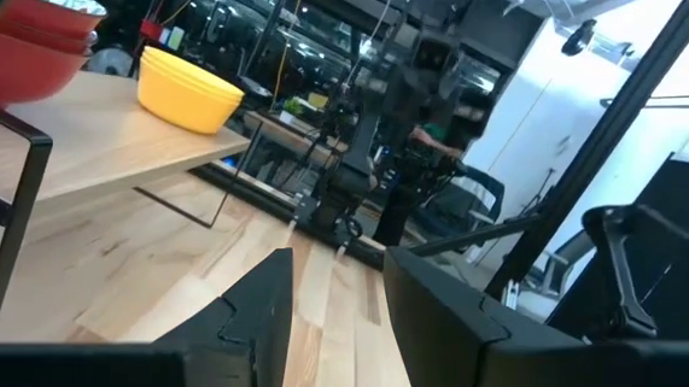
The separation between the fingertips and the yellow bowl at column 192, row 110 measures 35.9 centimeters.
